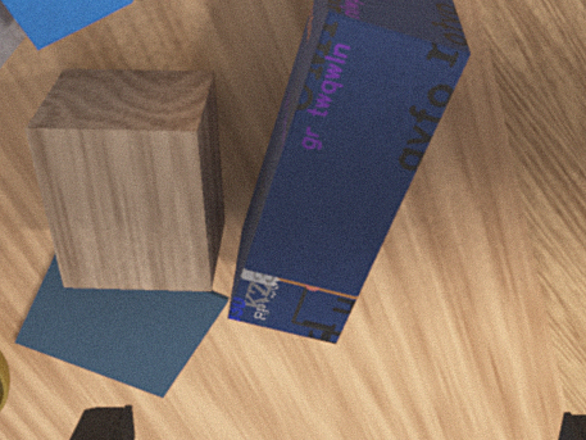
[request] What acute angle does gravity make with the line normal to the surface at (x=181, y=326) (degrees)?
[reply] 0°
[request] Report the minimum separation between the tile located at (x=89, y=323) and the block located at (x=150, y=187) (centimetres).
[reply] 1.2 centimeters
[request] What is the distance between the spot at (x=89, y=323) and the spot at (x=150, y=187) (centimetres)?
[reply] 12.6 centimeters
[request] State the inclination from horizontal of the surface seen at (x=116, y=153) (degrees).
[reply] 0°
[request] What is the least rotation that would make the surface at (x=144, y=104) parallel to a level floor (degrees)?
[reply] 90°
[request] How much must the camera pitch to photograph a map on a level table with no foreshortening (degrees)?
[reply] 37°
